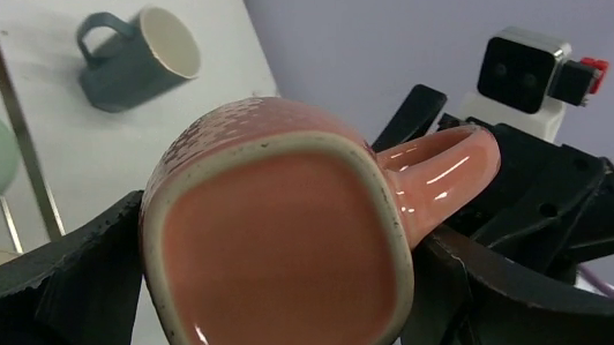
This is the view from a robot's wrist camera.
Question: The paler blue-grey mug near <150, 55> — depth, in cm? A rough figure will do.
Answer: 42 centimetres

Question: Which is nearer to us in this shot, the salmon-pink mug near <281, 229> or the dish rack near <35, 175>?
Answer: the salmon-pink mug

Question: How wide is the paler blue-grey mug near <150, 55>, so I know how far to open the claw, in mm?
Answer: 113 millimetres

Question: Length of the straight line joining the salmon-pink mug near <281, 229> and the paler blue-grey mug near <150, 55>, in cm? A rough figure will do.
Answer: 36 centimetres

